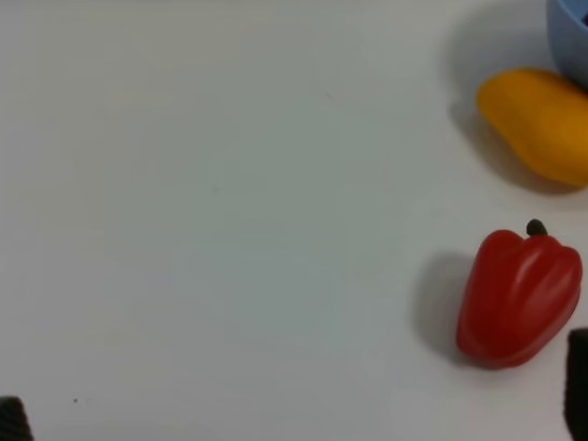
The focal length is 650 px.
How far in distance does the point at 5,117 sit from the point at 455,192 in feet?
1.033

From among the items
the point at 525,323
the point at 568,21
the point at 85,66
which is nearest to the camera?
the point at 525,323

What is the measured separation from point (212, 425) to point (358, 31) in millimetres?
343

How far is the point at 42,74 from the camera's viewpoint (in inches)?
19.60

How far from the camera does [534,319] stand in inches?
11.90

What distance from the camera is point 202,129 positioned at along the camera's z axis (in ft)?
1.494

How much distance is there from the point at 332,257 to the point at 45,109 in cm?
24.1

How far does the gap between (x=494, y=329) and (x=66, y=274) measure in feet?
0.777

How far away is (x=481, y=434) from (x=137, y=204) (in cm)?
24.1

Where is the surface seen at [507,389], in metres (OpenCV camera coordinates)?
(0.109, 0.086, 0.329)

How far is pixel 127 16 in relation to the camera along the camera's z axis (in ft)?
1.800

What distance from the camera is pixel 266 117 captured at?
0.463m

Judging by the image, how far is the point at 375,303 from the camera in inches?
14.22

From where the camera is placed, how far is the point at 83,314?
0.360 m

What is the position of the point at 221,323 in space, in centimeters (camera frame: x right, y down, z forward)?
(-4.0, 5.6, 35.5)

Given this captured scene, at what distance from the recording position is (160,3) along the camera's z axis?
563mm

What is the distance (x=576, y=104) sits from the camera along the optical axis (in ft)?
1.312

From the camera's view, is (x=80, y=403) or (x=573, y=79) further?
(x=573, y=79)

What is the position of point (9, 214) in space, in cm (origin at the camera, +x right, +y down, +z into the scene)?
(-17.5, -0.4, 40.7)

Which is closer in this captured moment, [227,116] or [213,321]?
[213,321]

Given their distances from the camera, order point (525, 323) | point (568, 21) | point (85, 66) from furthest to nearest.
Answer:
point (85, 66) > point (568, 21) > point (525, 323)

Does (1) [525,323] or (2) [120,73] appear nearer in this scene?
(1) [525,323]

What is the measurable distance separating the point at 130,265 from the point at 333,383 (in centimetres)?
13.8
